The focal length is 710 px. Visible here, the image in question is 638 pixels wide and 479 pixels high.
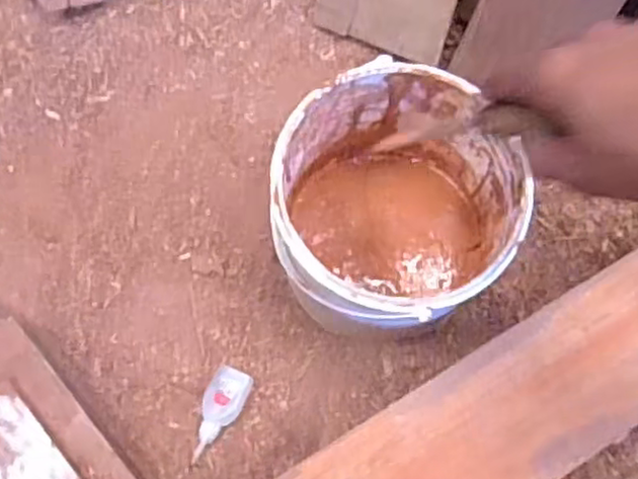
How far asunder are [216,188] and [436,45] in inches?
10.02

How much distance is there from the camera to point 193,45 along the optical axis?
0.730 m

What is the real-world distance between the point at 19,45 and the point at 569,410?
0.623m

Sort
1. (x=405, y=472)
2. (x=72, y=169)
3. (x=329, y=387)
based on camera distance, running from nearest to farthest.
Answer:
(x=405, y=472), (x=329, y=387), (x=72, y=169)

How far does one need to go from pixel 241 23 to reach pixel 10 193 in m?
0.288

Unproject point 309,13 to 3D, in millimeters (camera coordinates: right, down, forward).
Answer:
(-10, -236, 737)

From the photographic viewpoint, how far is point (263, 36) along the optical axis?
733 millimetres

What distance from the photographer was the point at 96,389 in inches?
24.77

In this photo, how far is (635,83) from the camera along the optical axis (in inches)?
10.68

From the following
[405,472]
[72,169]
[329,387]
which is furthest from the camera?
[72,169]

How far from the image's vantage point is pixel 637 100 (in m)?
0.271

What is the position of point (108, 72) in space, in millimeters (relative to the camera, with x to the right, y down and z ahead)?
(-213, -170, 718)

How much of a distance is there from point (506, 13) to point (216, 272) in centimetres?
34.7

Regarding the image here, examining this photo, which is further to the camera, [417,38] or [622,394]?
[417,38]

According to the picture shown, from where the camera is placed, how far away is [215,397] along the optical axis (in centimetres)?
61.1

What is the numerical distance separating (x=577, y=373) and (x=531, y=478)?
0.272 ft

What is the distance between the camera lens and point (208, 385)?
24.67 inches

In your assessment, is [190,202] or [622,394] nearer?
[622,394]

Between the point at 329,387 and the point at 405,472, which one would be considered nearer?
the point at 405,472

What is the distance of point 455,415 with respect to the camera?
504mm

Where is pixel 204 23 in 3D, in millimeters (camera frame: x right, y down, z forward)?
(-120, -225, 737)

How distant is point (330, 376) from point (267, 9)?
1.267 feet

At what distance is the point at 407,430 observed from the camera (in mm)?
501
